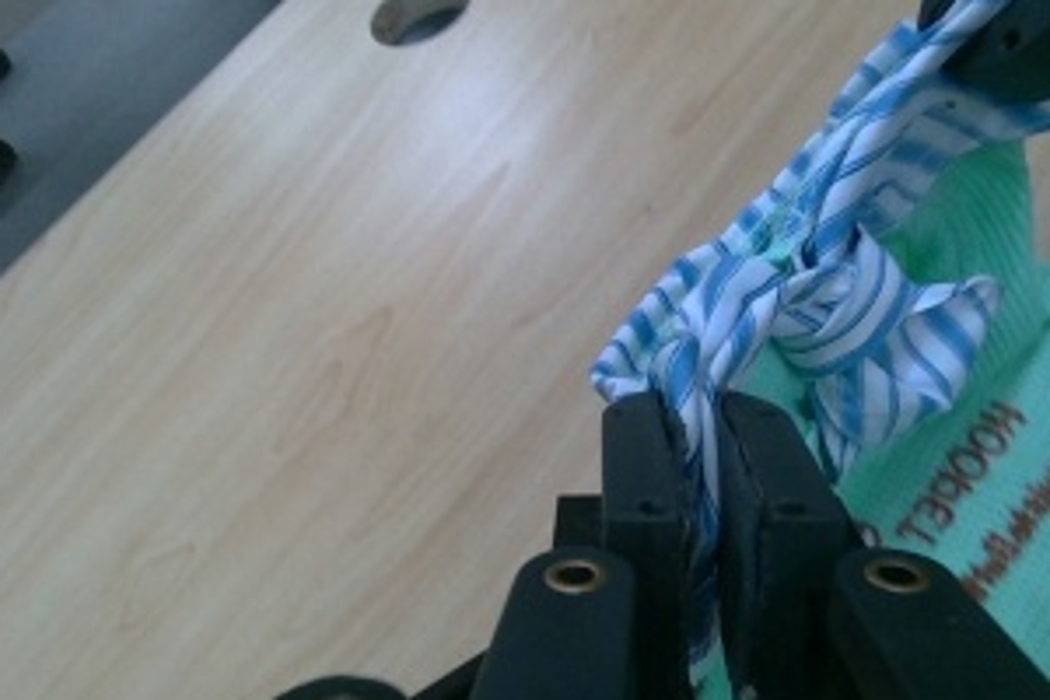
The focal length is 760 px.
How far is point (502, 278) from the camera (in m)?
0.255
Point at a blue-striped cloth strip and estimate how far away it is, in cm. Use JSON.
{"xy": [796, 285], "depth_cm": 10.3}
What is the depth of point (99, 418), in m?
0.269
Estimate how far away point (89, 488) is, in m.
0.255
